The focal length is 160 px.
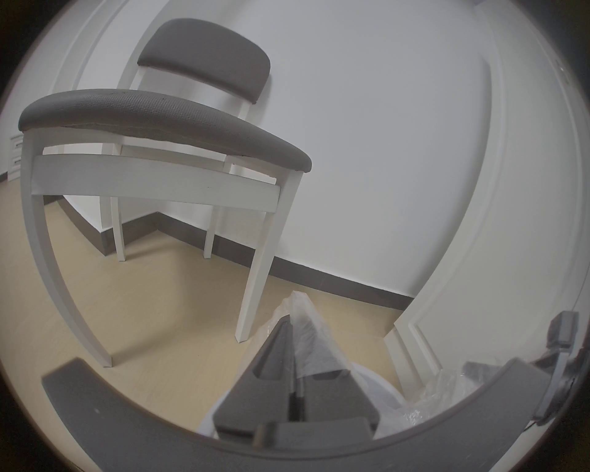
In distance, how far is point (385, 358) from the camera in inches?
16.29

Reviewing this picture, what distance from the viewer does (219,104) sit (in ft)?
1.414

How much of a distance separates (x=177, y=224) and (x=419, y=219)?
3.379 ft

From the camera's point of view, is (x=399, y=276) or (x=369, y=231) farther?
(x=399, y=276)

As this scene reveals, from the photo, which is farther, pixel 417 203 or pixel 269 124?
pixel 417 203

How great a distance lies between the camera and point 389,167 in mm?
490

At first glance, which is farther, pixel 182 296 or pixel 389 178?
pixel 389 178

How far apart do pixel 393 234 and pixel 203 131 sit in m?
0.674

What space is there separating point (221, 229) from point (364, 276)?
63.6 cm

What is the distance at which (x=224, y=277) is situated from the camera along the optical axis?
1.793 feet

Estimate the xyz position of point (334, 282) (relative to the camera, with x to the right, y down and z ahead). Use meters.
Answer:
(0.175, 0.203, 0.666)

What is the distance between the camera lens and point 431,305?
0.353 m

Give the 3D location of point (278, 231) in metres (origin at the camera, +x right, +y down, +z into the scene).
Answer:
(-0.026, -0.007, 0.252)

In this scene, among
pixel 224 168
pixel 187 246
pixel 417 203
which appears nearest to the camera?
pixel 224 168

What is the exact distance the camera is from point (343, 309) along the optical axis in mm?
610

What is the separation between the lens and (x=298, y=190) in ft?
1.779

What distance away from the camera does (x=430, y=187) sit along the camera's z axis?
0.499 m

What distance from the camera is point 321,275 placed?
655 millimetres

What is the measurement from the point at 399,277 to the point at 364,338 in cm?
34.0

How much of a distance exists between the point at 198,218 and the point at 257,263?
47.8 centimetres

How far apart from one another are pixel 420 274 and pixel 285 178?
815 mm

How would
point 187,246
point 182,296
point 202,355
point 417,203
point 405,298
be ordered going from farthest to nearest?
point 405,298
point 187,246
point 417,203
point 182,296
point 202,355

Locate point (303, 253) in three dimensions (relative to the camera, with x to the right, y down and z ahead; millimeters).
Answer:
(36, 68, 626)
